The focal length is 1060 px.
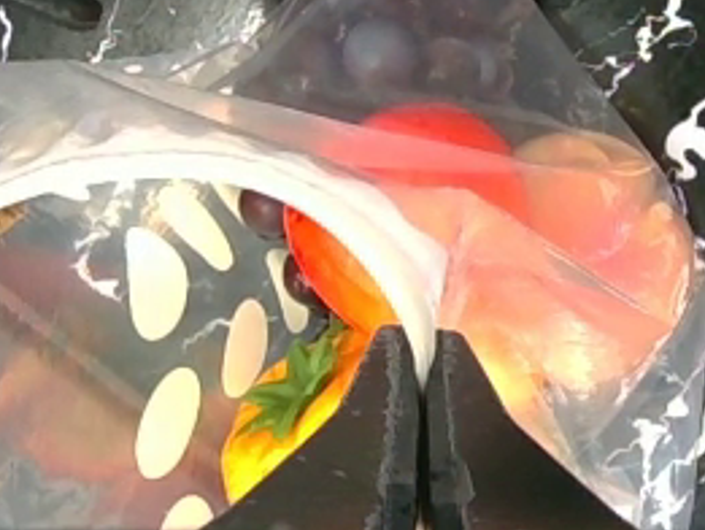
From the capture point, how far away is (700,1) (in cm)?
32.5

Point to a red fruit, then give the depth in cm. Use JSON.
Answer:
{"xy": [438, 147], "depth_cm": 26.7}

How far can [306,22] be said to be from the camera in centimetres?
36.2

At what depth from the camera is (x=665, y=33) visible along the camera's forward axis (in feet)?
1.084

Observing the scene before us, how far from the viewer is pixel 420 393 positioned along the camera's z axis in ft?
0.407

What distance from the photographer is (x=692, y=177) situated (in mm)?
340

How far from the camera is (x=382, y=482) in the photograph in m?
0.092

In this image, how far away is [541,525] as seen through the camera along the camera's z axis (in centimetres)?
8.1

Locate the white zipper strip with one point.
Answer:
[114,169]
